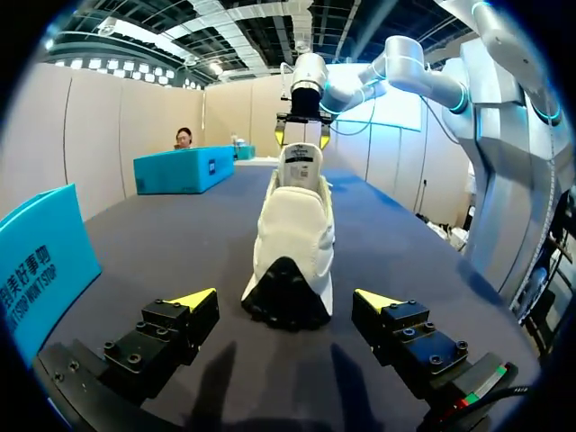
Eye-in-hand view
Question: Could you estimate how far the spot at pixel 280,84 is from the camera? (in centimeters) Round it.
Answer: 204cm.

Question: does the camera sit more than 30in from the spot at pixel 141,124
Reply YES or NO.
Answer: YES.

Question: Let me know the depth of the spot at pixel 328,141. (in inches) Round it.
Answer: 16in.

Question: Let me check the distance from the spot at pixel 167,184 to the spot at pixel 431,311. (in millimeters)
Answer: 725mm.

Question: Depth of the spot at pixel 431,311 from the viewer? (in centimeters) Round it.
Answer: 16cm.

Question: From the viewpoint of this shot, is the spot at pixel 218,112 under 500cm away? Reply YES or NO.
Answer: YES.

